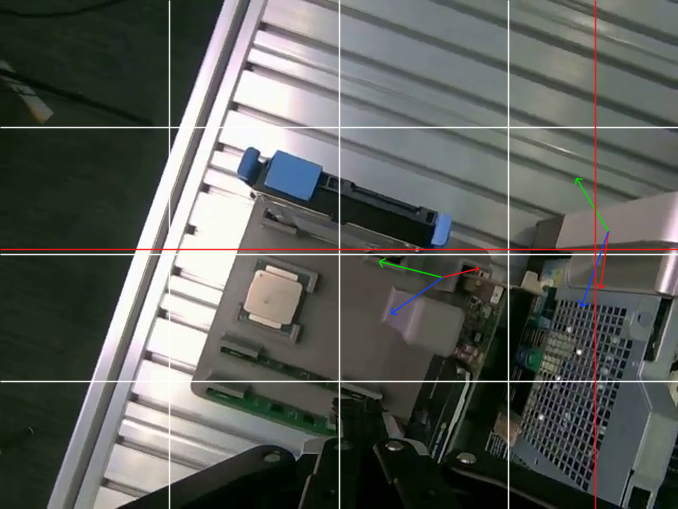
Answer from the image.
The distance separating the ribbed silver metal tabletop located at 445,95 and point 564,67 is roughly 12cm.
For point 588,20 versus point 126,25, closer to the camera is point 588,20.
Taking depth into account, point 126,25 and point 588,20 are 131cm apart.
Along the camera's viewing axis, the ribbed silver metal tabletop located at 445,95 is 39cm out.
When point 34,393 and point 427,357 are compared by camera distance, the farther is point 34,393.
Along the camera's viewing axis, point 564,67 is 39cm out.
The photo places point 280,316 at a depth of 36cm.
